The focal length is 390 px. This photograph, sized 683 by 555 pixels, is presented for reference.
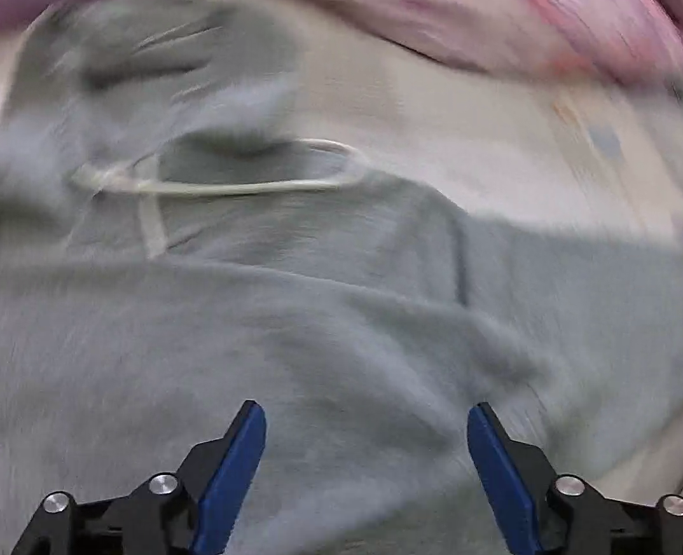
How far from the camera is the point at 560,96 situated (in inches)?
14.54

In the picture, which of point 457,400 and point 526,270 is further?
point 526,270

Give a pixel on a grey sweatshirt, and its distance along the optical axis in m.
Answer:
(239, 344), 0.190 m

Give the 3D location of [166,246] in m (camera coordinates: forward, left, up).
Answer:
(0.204, 0.099, 0.019)

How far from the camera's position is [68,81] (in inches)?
9.72

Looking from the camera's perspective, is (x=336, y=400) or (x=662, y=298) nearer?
(x=336, y=400)

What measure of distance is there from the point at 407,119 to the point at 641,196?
0.913 feet

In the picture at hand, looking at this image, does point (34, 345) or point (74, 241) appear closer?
point (34, 345)

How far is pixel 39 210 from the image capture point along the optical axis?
19.6 cm

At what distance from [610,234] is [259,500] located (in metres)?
0.34

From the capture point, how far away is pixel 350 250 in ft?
0.74

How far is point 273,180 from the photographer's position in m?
0.23

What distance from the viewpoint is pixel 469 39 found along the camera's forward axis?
33.2cm

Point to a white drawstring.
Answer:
(239, 185)

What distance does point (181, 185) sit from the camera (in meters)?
0.22

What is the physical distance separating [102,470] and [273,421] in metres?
0.10

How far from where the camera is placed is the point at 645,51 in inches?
13.47

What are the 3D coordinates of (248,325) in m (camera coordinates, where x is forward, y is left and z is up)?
(0.195, 0.048, -0.024)

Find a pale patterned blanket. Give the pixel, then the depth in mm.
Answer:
(589, 154), 333 mm

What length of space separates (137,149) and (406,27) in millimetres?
286
